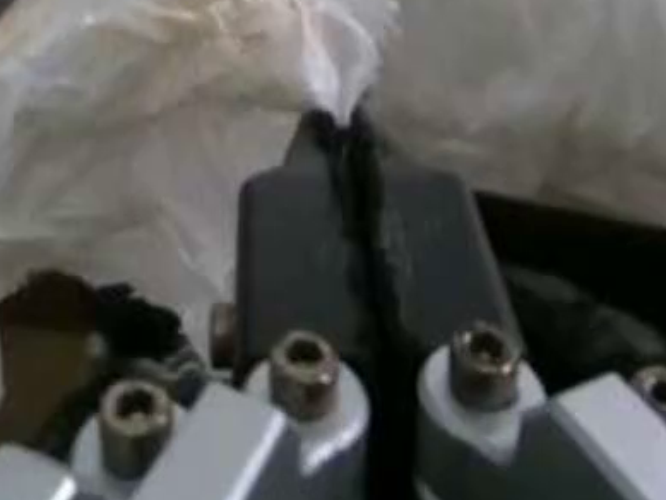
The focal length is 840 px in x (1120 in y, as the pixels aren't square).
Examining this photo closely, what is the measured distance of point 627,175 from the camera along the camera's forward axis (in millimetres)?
859

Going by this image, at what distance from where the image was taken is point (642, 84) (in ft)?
2.698

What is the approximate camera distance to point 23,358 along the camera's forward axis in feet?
3.178

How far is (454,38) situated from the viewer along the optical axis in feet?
2.486

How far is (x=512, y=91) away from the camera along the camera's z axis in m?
0.788

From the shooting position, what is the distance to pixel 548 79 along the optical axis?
793 millimetres

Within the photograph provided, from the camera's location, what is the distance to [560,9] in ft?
2.559

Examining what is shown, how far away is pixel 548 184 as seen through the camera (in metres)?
0.849
